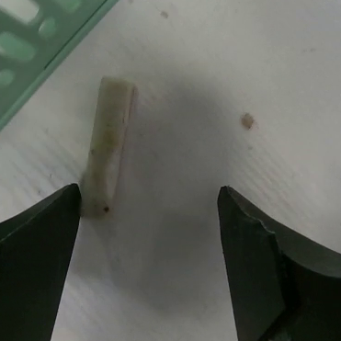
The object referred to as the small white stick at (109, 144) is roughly 55 millimeters long.
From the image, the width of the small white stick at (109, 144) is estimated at 13 millimeters.
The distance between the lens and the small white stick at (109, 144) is 138 millimeters.
